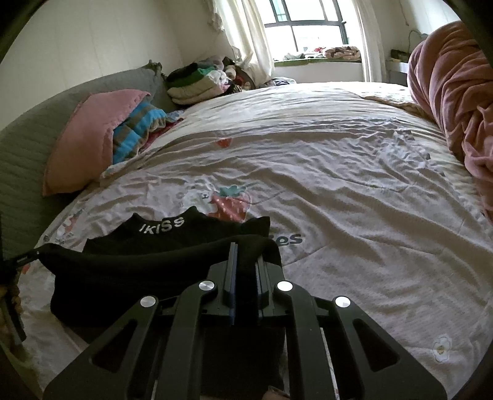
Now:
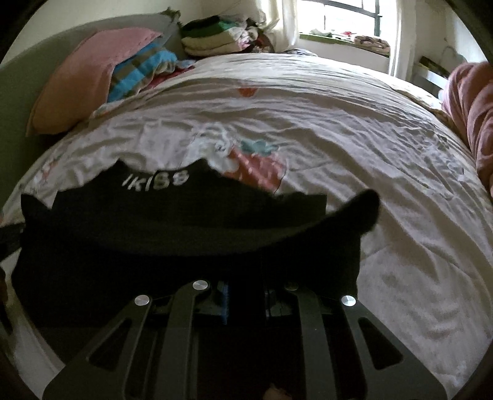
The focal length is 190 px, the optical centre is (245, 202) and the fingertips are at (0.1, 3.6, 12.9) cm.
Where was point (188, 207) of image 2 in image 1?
[185, 240]
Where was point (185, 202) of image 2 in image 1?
[183, 237]
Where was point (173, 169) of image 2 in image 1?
[174, 216]
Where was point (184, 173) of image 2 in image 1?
[181, 219]
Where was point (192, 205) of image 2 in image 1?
[188, 238]
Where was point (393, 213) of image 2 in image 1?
[331, 218]
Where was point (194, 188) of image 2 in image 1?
[188, 227]
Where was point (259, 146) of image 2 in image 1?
[232, 190]
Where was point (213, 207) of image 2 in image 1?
[201, 238]
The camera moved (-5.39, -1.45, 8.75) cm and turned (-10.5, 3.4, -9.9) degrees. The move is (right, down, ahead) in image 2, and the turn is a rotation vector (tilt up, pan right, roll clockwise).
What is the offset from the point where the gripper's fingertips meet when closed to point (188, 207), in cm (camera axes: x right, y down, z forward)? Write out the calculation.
In image 1: (185, 240)
Lens distortion: too large to triangulate
Depth: about 17.9 cm
Right of the camera = (x - centre x) * depth / focal length = (188 - 245) * 17.9 / 190 = -5.4 cm
Down from the camera = (y - centre y) * depth / focal length = (207 - 202) * 17.9 / 190 = 0.5 cm
From the fingertips = (right, down, depth) - fingertips = (-5.4, 0.5, 17.9) - (0.1, 3.6, 12.9) = (-5.5, -3.1, 5.0) cm
Between the fingers? no
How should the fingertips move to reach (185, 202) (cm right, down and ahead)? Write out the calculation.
In image 1: (183, 237)
Lens distortion: too large to triangulate
Depth: about 18.4 cm
Right of the camera = (x - centre x) * depth / focal length = (185 - 245) * 18.4 / 190 = -5.8 cm
Down from the camera = (y - centre y) * depth / focal length = (202 - 202) * 18.4 / 190 = 0.0 cm
From the fingertips = (right, down, depth) - fingertips = (-5.8, 0.0, 18.4) - (0.1, 3.6, 12.9) = (-5.9, -3.6, 5.5) cm
Between the fingers? no
